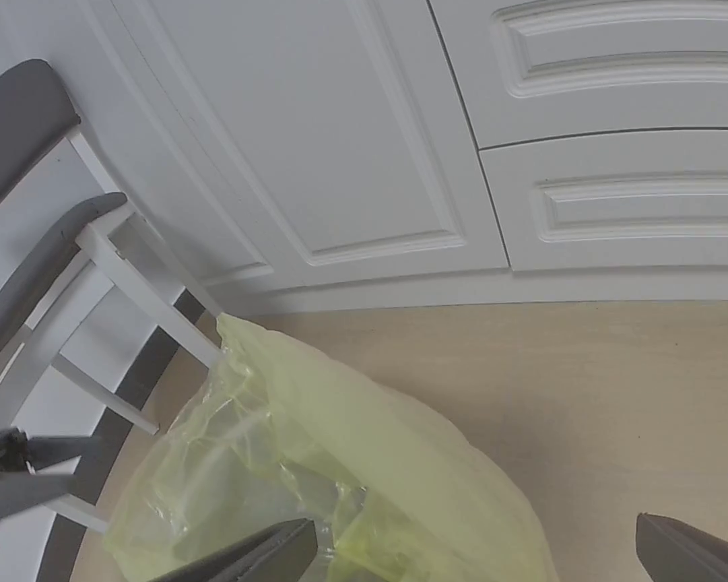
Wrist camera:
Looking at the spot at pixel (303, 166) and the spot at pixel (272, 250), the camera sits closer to the spot at pixel (303, 166).
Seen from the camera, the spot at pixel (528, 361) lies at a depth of 435 mm.
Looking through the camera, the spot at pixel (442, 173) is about 410 mm away.
